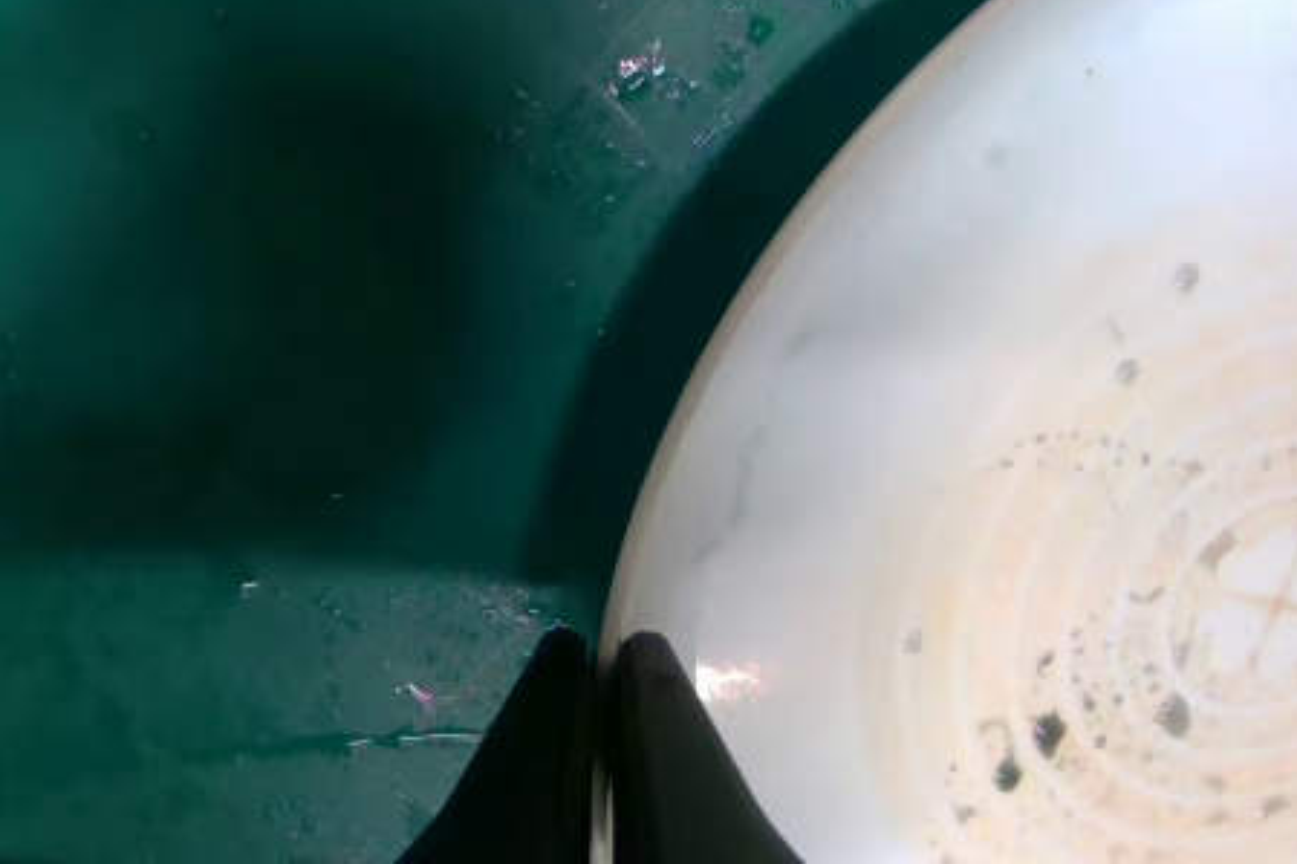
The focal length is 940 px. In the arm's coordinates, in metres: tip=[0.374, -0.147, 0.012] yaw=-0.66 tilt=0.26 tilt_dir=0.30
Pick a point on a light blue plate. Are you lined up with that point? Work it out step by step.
Light blue plate: at (1122, 460)
Spot straight below the gripper: (575, 594)
Error right in the image ≈ 0.067 m
Error up in the image ≈ 0.015 m
Image right, in the arm's axes = (cos(yaw), sin(yaw)) = (cos(-0.66), sin(-0.66)) = (0.790, -0.613)
Image up, in the arm's axes = (-sin(yaw), cos(yaw)) = (0.613, 0.790)
Move = error right * image right + error up * image up = 0.067 * (0.790, -0.613) + 0.015 * (0.613, 0.790) = (0.062, -0.029) m
New position = tip + move = (0.374, -0.147) + (0.062, -0.029) = (0.436, -0.176) m
Distance to move = sqrt(0.062^2 + (-0.029)^2) = 0.068 m
Lined up (within 0.02 m)? 0.068 >= 0.02, so no
